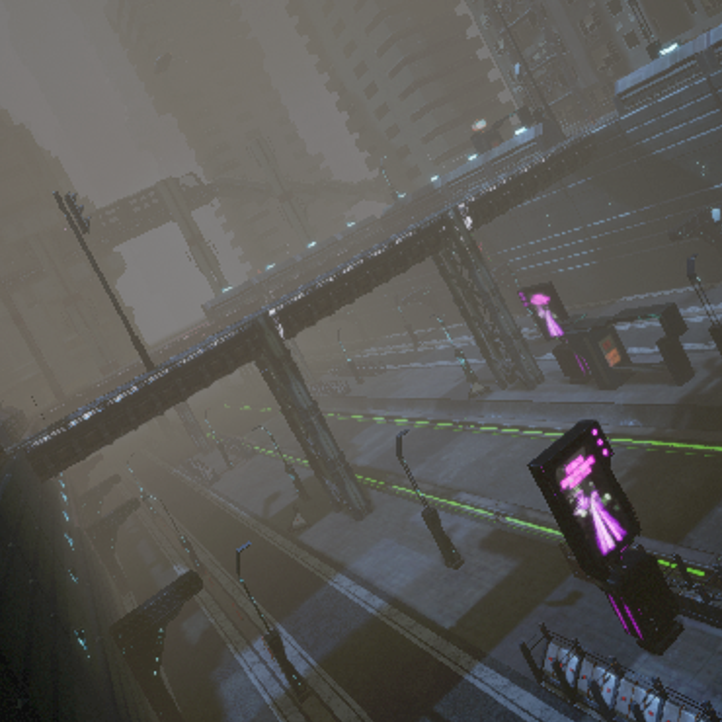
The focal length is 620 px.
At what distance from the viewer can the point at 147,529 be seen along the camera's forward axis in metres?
50.5

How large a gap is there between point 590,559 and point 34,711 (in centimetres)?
1356

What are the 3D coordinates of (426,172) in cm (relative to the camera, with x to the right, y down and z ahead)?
(811, -2419, 7907)

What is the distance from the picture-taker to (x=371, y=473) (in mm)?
40360

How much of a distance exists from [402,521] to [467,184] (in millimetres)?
33415

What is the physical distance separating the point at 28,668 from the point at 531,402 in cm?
3225

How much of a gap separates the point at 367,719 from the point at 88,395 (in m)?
47.4

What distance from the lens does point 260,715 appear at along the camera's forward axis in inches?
916

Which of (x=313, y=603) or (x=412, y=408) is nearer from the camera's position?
(x=313, y=603)

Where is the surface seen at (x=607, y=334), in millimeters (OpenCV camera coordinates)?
(12674, -1559, 34403)

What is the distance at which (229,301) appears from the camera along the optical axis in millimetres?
65683

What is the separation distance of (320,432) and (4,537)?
2095 centimetres

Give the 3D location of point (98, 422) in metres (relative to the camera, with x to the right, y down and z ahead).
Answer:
(-11.99, 2.76, 27.62)

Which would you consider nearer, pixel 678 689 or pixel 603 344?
pixel 678 689

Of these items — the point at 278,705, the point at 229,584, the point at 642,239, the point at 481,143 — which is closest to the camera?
the point at 278,705

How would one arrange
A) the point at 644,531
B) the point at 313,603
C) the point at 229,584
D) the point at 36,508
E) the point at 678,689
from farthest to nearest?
the point at 229,584, the point at 313,603, the point at 644,531, the point at 36,508, the point at 678,689

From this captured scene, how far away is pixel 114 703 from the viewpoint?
1615cm

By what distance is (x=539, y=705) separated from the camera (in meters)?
18.6

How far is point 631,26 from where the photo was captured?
5089 centimetres

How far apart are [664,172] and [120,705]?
4044cm

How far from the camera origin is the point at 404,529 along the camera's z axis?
30.9 m

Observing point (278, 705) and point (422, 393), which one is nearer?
point (278, 705)

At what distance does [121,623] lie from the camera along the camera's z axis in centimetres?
2291
